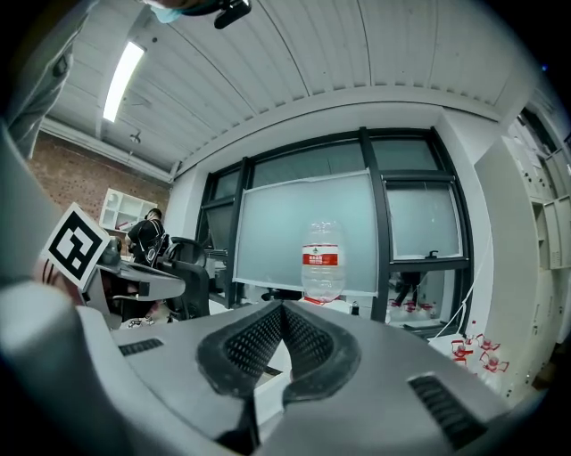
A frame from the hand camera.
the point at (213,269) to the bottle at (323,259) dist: 1.83 meters
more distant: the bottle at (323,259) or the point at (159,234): the point at (159,234)
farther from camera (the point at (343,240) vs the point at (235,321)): the point at (343,240)
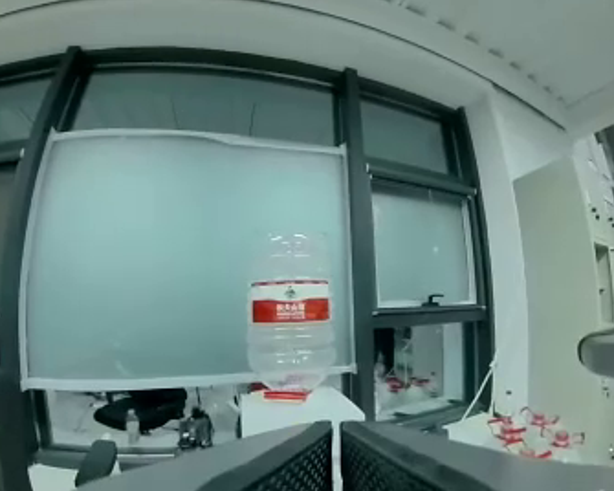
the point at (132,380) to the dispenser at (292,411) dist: 0.86 meters
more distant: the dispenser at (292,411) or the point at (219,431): the point at (219,431)
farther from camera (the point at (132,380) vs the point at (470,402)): the point at (470,402)
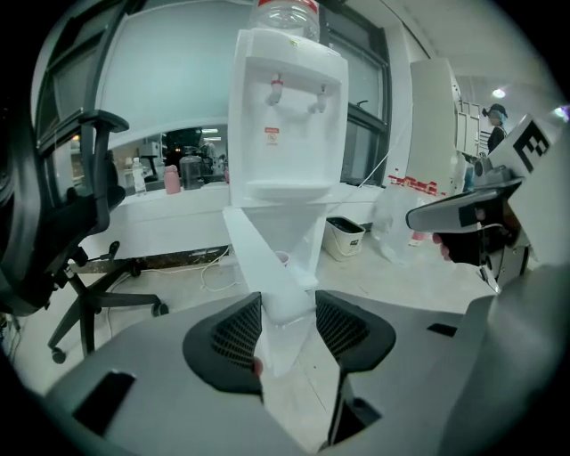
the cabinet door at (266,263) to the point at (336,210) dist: 0.80 meters
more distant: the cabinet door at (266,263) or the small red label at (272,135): the small red label
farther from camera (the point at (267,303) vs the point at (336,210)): the point at (336,210)
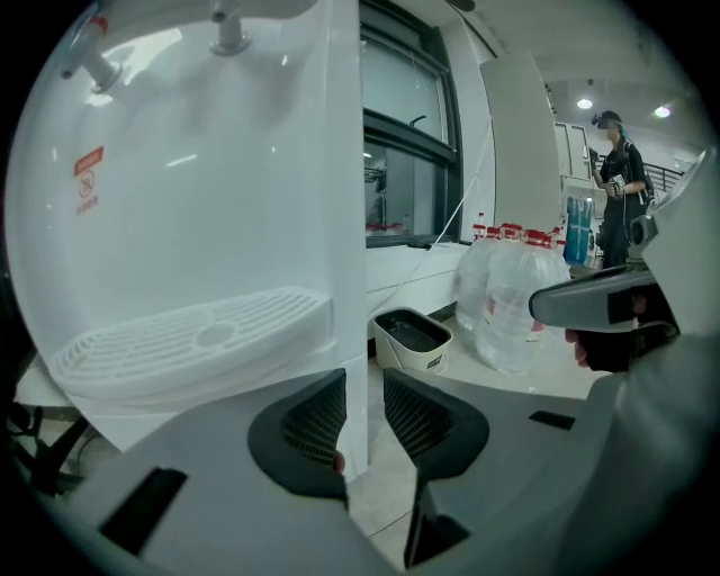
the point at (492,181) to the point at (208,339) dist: 1.39 meters
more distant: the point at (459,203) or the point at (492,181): the point at (459,203)
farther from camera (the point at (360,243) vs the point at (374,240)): the point at (374,240)
